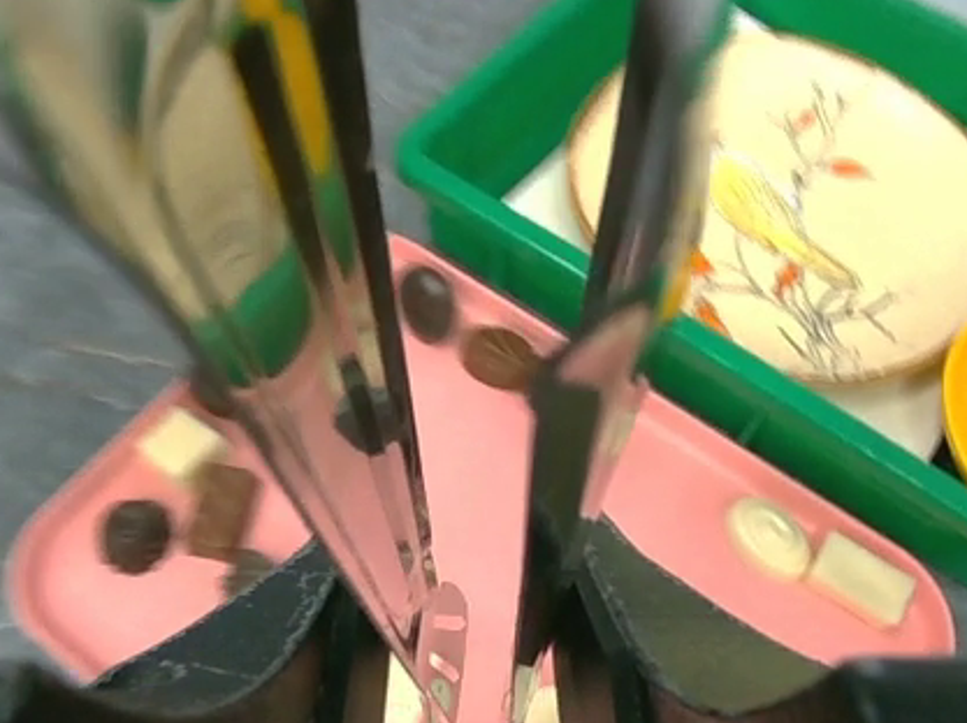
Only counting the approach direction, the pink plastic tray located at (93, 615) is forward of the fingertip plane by 69 mm.
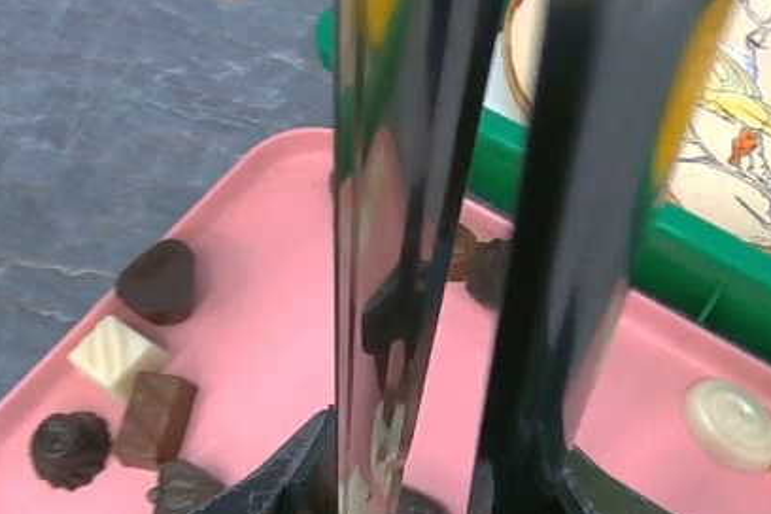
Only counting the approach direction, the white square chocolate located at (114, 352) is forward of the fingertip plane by 95 mm.
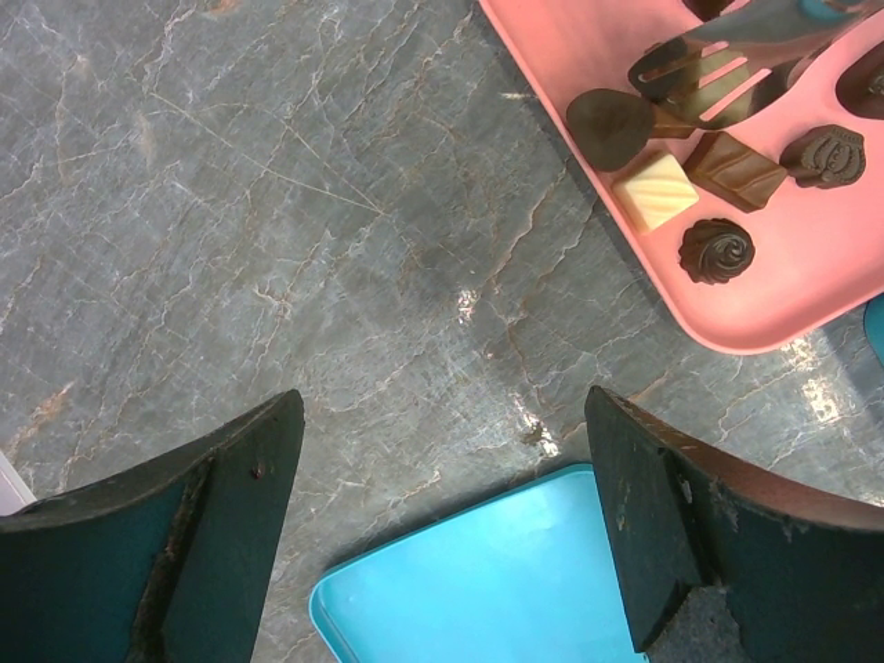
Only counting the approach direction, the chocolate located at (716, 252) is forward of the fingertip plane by 88 mm.
